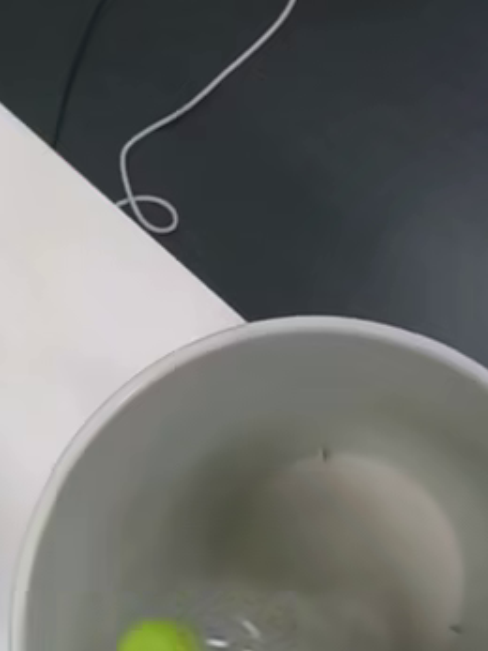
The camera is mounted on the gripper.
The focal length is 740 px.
(1) Am I right that the gray bin at (314, 633) is closer to the camera than pixel (340, 276), or not? (Y/N)
Solution: Y
(2) From the camera, how far is pixel (460, 15)?
Solution: It's 1.40 metres away.
(3) Hey, which is nearer the camera, pixel (365, 226) or pixel (436, 528)?
Solution: Pixel (436, 528) is closer.
(4) Between pixel (199, 460) and pixel (203, 122), which is at greater depth?
Solution: The farther one is pixel (203, 122).
(5) How distant is pixel (199, 460) from the gray bin at (314, 633)?
Solution: 0.16 metres
(6) Say the depth of pixel (368, 250).
Solution: About 1.30 metres from the camera.
